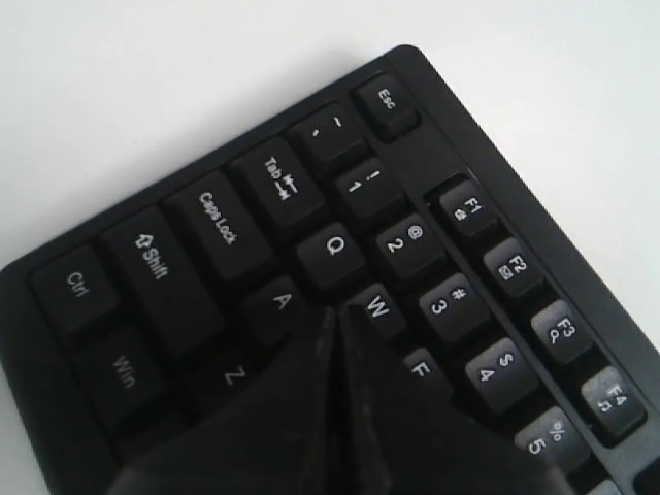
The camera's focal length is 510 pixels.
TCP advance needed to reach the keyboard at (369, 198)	2.9 centimeters.
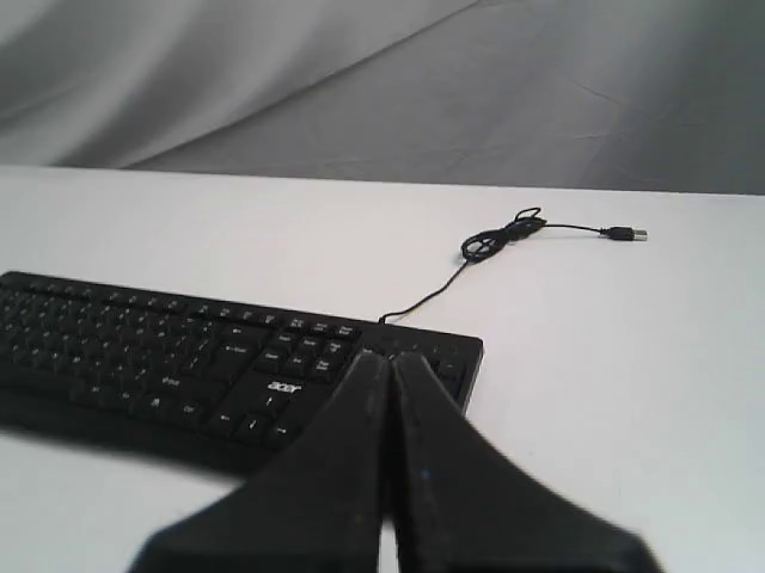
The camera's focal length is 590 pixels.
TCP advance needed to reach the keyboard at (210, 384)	22.8 centimeters.
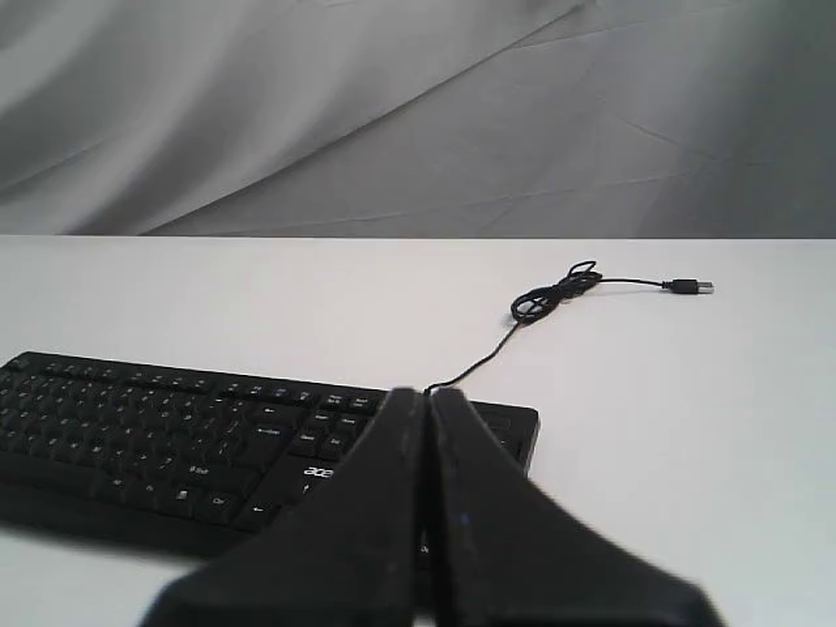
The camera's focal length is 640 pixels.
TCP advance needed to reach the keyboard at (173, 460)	23.6 centimeters.
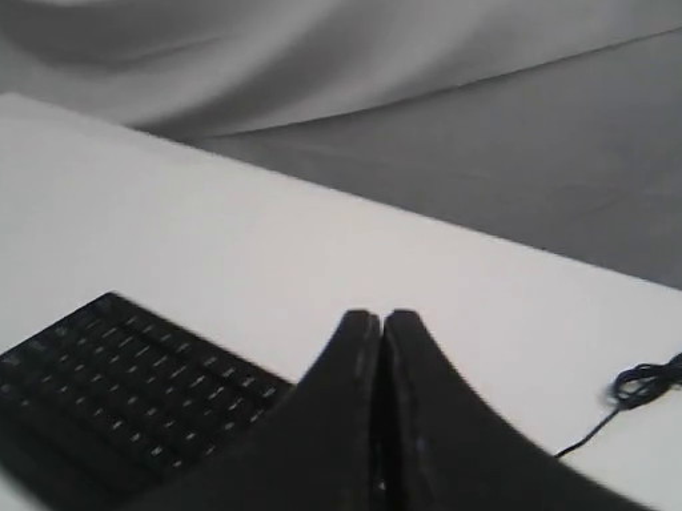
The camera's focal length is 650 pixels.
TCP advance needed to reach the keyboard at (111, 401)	27.3 centimeters.
